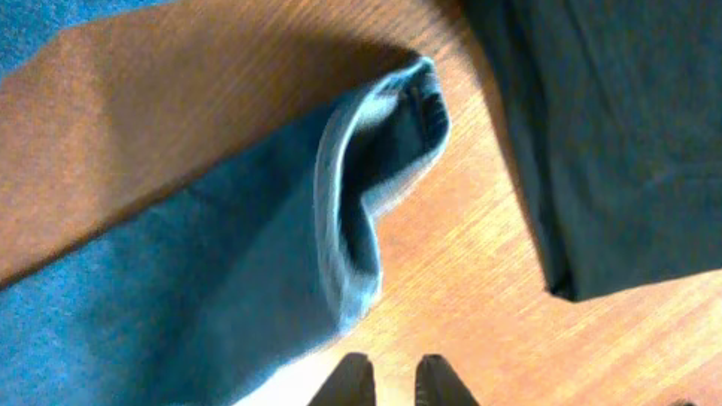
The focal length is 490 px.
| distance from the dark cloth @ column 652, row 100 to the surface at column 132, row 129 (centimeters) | 22.9 |
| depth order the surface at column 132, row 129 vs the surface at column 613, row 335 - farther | surface at column 613, row 335 |
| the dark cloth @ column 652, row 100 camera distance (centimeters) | 18.2 |
